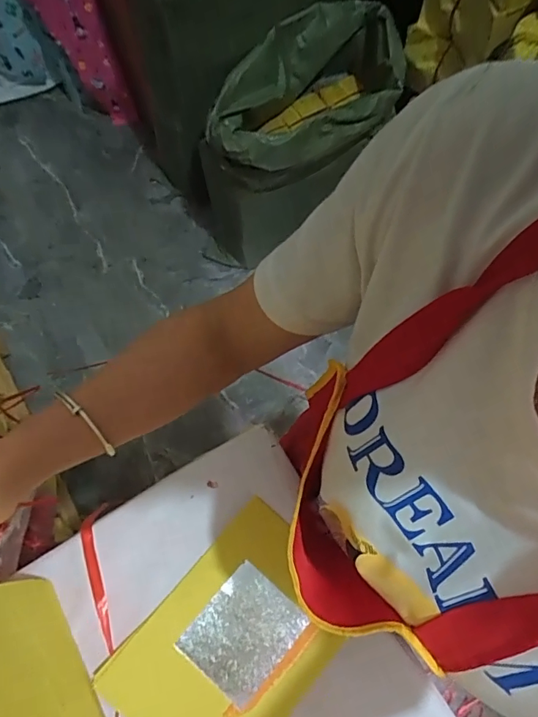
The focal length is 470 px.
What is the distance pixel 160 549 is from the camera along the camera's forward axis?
481 mm

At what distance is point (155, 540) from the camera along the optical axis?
48.2cm

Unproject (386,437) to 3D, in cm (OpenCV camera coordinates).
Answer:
(5.9, 3.9, 23.1)

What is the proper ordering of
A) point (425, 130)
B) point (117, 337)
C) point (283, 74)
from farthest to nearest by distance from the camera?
point (117, 337), point (283, 74), point (425, 130)

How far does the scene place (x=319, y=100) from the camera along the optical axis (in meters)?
1.465

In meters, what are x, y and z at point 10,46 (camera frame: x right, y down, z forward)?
(-0.821, -0.988, 1.595)

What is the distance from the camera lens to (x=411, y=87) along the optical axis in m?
1.279

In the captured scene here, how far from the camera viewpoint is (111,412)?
0.342 meters

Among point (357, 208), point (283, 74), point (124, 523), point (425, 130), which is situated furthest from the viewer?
point (283, 74)

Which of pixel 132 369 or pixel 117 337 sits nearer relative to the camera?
pixel 132 369

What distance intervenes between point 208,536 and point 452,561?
31.7 cm

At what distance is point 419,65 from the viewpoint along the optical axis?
4.206 feet

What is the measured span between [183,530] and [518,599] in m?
0.362

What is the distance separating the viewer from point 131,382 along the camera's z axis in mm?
340

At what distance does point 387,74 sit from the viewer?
127.1cm

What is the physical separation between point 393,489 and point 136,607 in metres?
0.352

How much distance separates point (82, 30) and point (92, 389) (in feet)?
5.385

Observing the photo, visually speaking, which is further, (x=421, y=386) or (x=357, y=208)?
(x=357, y=208)

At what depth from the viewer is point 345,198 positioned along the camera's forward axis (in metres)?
0.255

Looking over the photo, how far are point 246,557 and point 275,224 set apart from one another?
1.229m

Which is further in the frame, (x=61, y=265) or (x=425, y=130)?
(x=61, y=265)

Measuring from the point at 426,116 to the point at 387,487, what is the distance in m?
0.176

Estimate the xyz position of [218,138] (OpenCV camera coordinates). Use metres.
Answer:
(-0.121, -0.523, 1.169)
